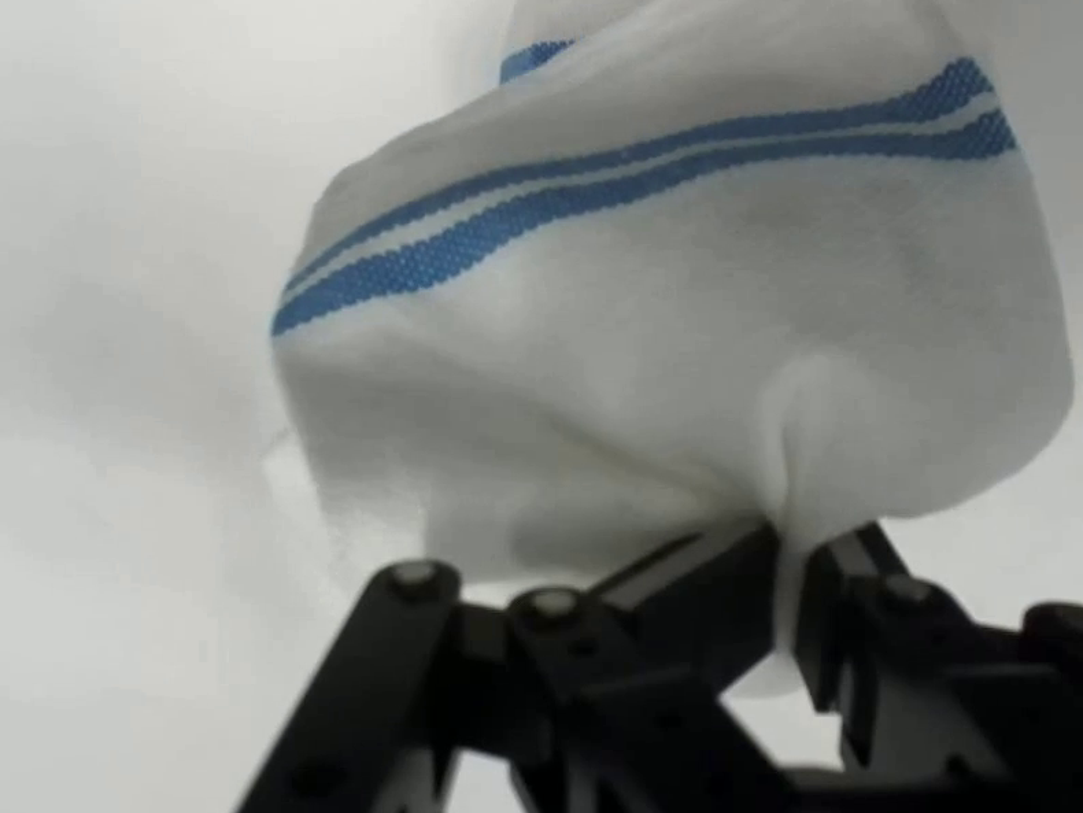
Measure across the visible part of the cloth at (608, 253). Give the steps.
Real size ≈ 12.5 cm
Edge pixels: (284, 294), (1034, 201)
Size in the image = √((1034 − 284)² + (294 − 201)²) = 756 px
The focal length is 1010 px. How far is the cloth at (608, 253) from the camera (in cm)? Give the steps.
Distance from the camera = focal length × real size / size in the image = 1010 × 12.5 / 756 = 16.7 cm
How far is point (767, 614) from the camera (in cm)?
12.5
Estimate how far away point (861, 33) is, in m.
0.172
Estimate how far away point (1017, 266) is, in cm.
16.3
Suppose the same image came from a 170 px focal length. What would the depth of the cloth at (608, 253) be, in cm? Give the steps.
Distance from the camera = focal length × real size / size in the image = 170 × 12.5 / 756 = 2.8 cm
